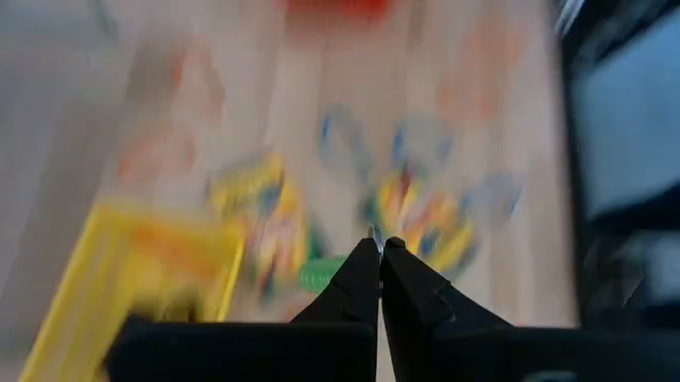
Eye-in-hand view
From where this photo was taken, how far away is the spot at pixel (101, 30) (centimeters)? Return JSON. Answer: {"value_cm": 34.3}
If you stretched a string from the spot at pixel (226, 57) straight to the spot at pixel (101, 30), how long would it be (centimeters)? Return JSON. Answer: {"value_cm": 12.6}
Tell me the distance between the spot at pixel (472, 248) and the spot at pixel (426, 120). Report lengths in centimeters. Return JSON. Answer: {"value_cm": 14.2}
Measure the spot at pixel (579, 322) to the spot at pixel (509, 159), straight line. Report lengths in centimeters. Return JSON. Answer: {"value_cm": 17.8}
